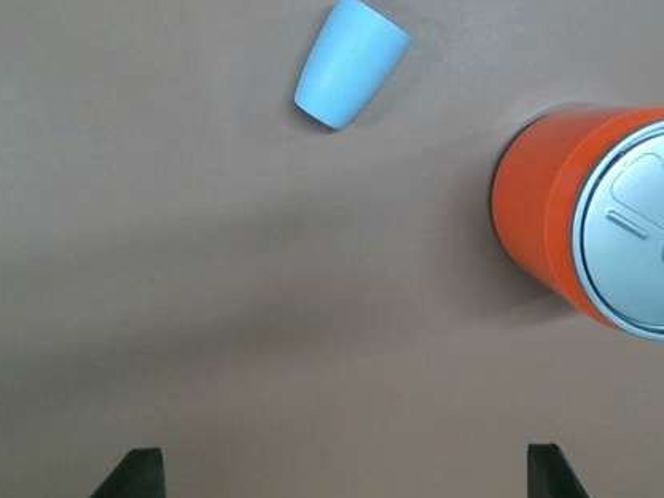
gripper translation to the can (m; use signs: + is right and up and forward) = (+0.20, +0.04, +0.28)
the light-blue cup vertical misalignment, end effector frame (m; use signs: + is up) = +0.17
